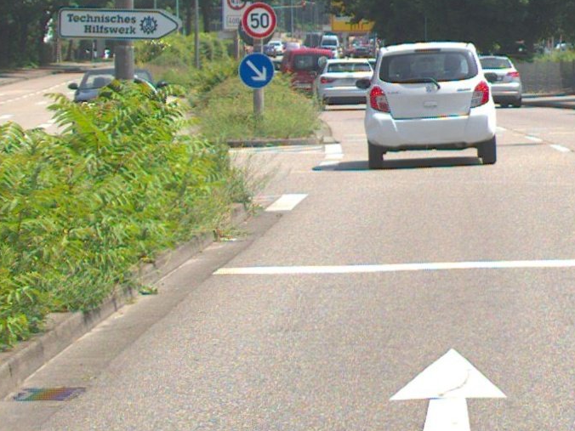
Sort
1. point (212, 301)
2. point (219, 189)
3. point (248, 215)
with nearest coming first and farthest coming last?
1. point (212, 301)
2. point (219, 189)
3. point (248, 215)

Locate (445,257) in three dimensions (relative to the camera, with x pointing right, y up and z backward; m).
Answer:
(1.09, -0.29, -20.11)

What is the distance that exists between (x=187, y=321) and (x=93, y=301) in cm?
176

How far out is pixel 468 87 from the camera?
34.8 meters

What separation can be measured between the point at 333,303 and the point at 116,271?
2.36m

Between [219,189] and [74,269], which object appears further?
[219,189]

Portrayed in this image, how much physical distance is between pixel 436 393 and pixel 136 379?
4.87ft

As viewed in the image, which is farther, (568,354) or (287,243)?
(287,243)

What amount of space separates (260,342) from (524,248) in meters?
6.11

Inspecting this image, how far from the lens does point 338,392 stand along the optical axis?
12756 millimetres

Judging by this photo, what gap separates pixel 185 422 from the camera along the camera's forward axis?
38.2ft

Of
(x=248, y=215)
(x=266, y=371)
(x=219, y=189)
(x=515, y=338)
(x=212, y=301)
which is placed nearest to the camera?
(x=266, y=371)

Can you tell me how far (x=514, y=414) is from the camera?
11.8m

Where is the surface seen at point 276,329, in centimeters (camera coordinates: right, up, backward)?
(-6, -60, -1539)

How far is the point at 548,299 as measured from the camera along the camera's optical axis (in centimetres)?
1665

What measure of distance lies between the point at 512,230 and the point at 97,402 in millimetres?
10492

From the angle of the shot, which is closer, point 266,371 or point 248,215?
point 266,371

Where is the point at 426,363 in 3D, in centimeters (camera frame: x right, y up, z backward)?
(65, -69, -1358)

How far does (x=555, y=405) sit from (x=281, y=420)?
1.15m

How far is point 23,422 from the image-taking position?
38.8 feet

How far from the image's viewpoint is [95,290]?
1437 cm

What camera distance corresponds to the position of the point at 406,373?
13.3 metres

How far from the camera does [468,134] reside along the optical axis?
3481cm
